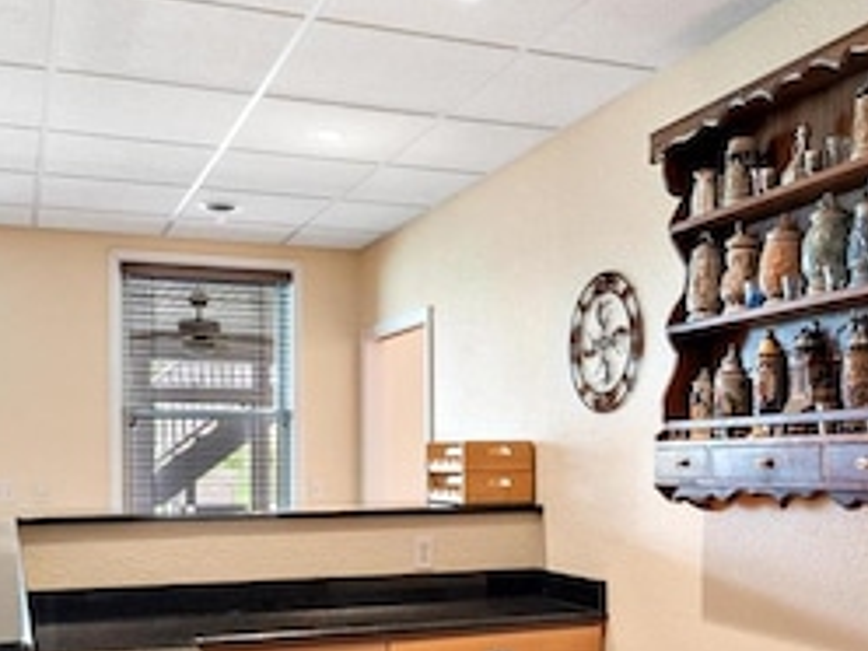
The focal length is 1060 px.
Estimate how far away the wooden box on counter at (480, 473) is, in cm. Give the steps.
Endpoints: (426, 472), (536, 472)
Real size ≈ 38.7 cm
Size in the image = 536 − 426 = 110 px
Depth = focal length × real size ÷ size in the image = 1060 × 38.7 ÷ 110 = 372.9 cm
